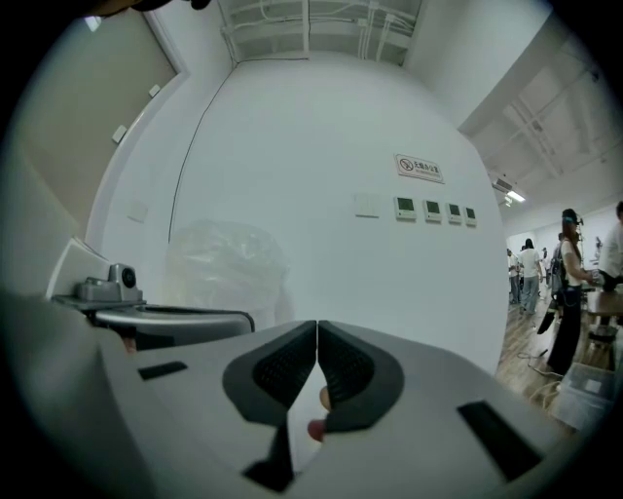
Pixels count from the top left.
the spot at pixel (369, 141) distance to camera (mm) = 531
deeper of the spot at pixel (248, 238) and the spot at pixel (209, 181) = spot at pixel (209, 181)
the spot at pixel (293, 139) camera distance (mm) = 527
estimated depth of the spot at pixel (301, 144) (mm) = 523
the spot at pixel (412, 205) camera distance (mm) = 486
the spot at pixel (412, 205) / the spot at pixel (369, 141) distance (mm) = 330
